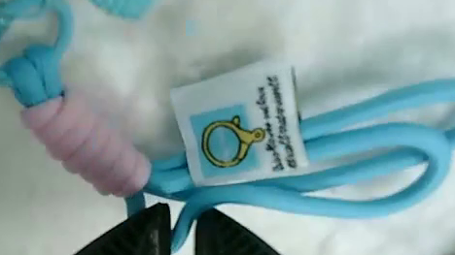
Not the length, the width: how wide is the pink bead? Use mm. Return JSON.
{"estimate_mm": 20}
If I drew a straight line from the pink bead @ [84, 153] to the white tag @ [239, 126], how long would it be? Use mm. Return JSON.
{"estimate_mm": 50}
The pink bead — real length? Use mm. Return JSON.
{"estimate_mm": 42}
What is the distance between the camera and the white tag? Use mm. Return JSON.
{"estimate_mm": 140}
